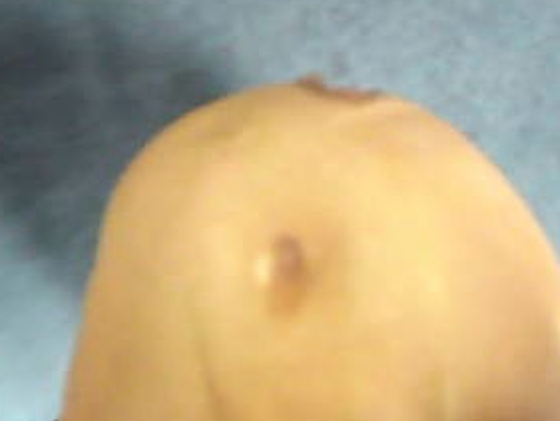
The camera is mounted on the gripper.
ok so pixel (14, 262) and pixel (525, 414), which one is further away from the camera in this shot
pixel (14, 262)
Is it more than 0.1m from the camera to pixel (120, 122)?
Yes
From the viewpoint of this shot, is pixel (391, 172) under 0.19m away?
Yes
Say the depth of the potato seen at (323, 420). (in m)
0.08
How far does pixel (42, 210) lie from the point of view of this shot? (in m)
0.15
